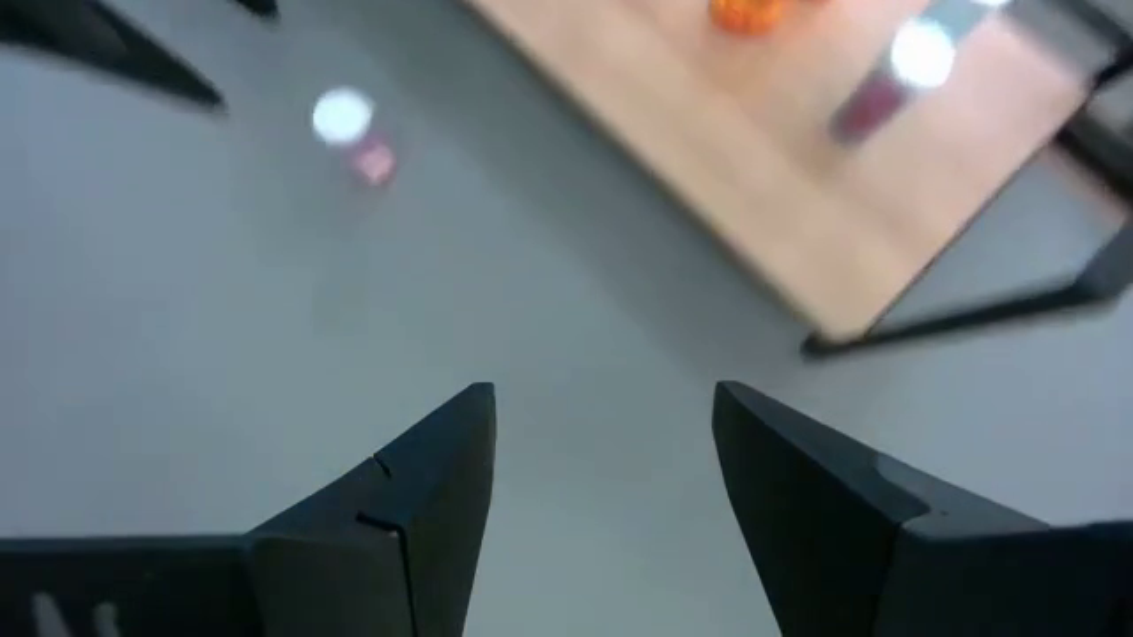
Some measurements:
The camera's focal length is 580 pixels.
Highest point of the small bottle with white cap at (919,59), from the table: 4.4 inches.
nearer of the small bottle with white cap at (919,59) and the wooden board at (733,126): The small bottle with white cap.
